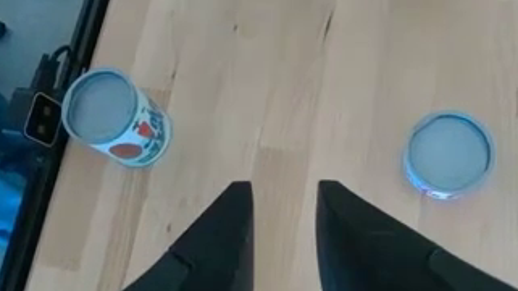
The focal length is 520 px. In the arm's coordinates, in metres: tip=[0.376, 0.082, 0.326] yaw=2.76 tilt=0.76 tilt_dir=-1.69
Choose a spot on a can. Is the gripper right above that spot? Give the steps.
Can: pixel (115, 118)
Spot straight below the gripper: (351, 287)
Error right in the image ≈ -0.176 m
Error up in the image ≈ 0.129 m
Image right, in the arm's axes = (cos(yaw), sin(yaw)) = (cos(2.76), sin(2.76)) = (-0.928, 0.372)
Image up, in the arm's axes = (-sin(yaw), cos(yaw)) = (-0.372, -0.928)
Move = error right × image right + error up × image up = -0.176 × (-0.928, 0.372) + 0.129 × (-0.372, -0.928) = (0.115, -0.185) m
Target = tip + move = (0.376, 0.082) + (0.115, -0.185) = (0.491, -0.103) m
Length of the move = √(0.115² + (-0.185)²) = 0.218 m
Lined up (within 0.02 m)? 0.218 ≥ 0.02, so no
